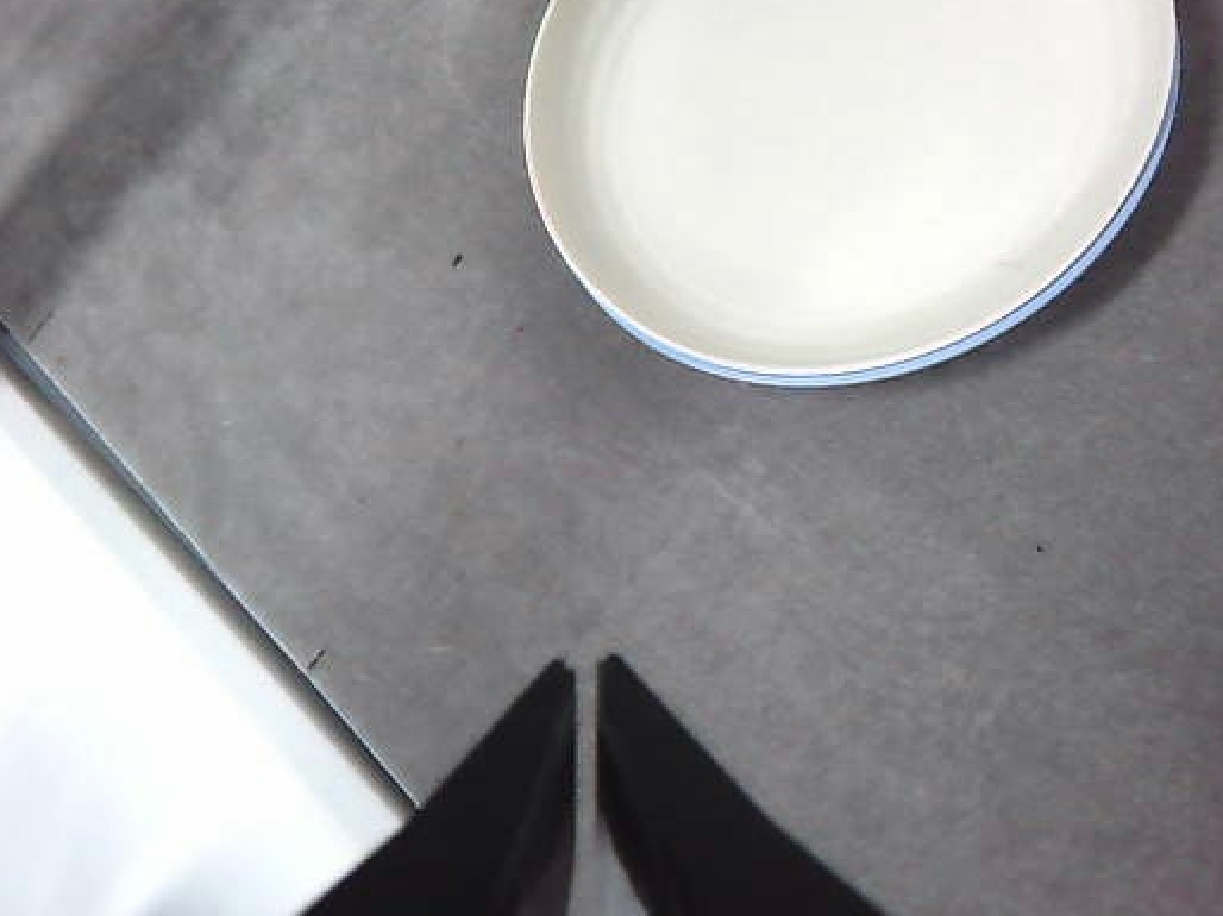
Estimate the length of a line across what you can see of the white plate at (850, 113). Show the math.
True size ≈ 20.2 cm
Opposite edges: (527, 127), (1169, 127)
Apparent size = 1169 − 527 = 642 px
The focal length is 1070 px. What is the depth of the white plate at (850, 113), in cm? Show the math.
Depth = focal length × true size / apparent size = 1070 × 20.2 / 642 = 33.7 cm
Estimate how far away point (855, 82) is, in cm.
36.4
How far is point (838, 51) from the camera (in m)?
0.370
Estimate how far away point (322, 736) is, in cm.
37.1
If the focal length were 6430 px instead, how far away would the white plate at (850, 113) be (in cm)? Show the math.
Depth = focal length × true size / apparent size = 6430 × 20.2 / 642 = 202.3 cm
